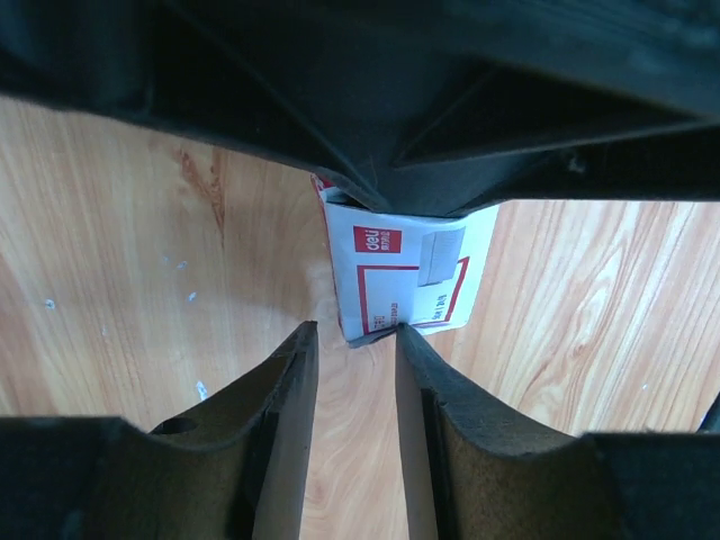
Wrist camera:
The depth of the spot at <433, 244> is 4.5 in.
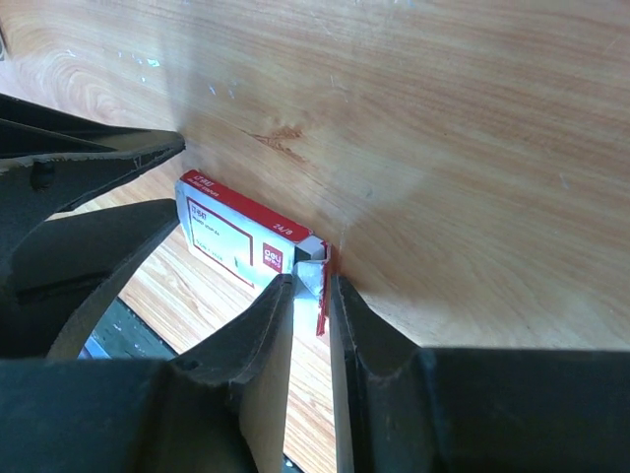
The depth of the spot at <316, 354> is 7.3 in.
